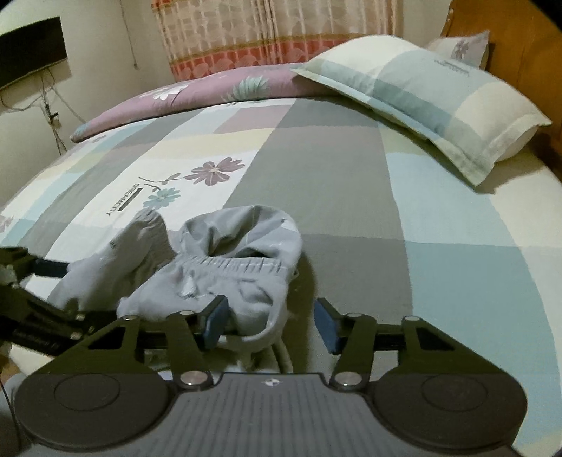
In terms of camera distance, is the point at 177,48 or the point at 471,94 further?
the point at 177,48

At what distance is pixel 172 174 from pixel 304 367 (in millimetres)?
444

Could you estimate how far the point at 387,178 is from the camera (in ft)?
1.210

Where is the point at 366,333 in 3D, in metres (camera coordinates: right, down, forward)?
(0.031, 0.030, 0.081)

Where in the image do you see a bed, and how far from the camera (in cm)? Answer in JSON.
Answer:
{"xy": [351, 183], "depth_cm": 37.0}

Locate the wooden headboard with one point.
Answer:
(520,60)

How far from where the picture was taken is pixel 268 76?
0.792m

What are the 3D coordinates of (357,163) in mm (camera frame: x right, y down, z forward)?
(139, -134, 411)

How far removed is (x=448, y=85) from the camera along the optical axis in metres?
0.351

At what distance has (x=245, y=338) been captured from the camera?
147 millimetres

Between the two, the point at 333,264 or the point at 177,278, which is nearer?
the point at 177,278

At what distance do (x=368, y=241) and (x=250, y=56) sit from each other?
8.126ft

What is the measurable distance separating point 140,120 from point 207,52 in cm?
168.4

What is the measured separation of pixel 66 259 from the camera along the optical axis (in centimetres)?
33.7

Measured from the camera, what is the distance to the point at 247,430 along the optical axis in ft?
0.137

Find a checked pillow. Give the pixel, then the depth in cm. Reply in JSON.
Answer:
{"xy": [432, 91], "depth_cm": 37.5}

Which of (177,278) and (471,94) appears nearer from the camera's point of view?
(177,278)

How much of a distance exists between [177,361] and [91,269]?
14.9 centimetres

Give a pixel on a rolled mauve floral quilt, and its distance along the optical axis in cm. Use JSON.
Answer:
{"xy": [197, 95], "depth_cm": 86.2}

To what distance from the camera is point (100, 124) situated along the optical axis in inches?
40.76

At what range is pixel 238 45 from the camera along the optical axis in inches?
76.05
